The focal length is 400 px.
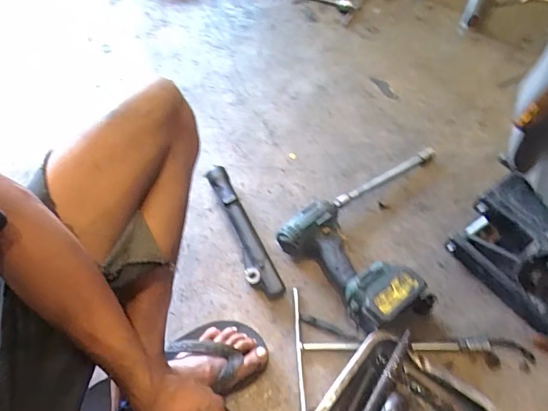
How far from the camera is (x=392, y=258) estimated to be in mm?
764

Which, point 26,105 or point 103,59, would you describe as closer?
point 103,59

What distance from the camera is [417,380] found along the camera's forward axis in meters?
0.620

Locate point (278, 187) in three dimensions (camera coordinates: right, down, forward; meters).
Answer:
(0.010, -0.037, 0.850)

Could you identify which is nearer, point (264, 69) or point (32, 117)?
point (264, 69)

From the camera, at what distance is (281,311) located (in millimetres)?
700

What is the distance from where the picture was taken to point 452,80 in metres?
1.083

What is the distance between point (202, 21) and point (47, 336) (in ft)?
3.349

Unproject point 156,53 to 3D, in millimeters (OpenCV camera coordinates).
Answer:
(-324, -420, 1108)

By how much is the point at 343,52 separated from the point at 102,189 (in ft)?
2.639

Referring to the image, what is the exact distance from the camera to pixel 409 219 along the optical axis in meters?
0.795

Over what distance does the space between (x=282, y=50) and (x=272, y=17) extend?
0.134m

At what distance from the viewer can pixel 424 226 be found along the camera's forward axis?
780mm

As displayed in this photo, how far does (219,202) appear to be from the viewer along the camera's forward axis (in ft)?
2.651

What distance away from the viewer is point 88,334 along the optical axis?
15.25 inches

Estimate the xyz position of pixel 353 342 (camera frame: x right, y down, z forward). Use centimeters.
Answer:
(13.1, 22.5, 66.4)

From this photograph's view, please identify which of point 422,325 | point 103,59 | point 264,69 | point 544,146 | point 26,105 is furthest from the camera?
point 26,105

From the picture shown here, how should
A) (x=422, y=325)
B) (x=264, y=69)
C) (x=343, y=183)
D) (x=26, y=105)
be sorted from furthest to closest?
(x=26, y=105), (x=264, y=69), (x=343, y=183), (x=422, y=325)

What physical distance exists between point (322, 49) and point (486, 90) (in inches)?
17.65

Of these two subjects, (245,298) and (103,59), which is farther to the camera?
(103,59)

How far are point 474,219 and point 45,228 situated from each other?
2.422ft

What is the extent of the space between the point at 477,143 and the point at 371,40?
1.346 ft

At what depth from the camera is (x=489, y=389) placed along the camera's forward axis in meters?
0.641
